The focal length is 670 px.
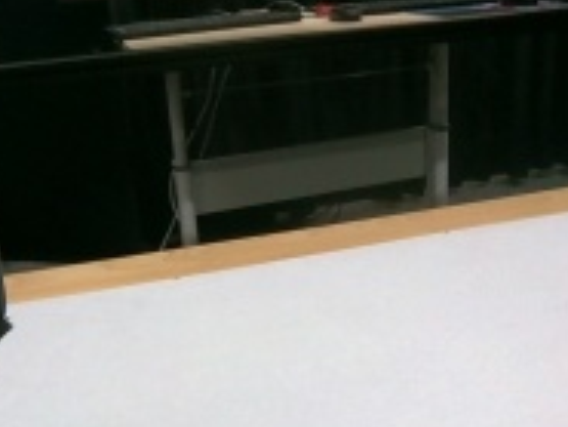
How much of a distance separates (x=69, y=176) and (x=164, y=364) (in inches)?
69.24

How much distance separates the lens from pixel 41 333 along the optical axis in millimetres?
397

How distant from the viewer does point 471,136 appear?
244.5 centimetres

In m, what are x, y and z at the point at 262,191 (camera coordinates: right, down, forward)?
(-0.064, -0.062, 1.937)

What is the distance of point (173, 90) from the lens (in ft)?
5.090

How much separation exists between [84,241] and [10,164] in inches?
12.58

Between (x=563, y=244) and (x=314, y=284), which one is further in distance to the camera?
(x=563, y=244)

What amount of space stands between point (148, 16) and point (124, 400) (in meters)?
1.637

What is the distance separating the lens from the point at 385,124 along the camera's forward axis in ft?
7.675

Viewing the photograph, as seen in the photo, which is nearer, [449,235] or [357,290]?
[357,290]

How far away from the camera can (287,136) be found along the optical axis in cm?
225.7

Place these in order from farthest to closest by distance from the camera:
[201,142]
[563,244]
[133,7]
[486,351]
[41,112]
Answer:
[201,142], [41,112], [133,7], [563,244], [486,351]

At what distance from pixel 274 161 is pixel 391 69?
638mm

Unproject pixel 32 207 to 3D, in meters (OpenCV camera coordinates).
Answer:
(-0.775, -0.019, 2.022)

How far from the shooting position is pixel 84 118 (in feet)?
6.427

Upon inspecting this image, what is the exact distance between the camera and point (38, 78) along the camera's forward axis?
1.075 metres

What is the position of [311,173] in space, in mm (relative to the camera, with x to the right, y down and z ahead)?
(79, -116, 1957)

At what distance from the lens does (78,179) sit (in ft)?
6.586

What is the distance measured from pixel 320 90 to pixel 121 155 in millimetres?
699

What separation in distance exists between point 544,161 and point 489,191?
23.8 centimetres

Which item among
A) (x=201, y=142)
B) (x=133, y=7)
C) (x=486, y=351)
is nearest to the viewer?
(x=486, y=351)

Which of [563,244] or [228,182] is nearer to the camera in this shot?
[563,244]

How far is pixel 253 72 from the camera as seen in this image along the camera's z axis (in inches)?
85.02
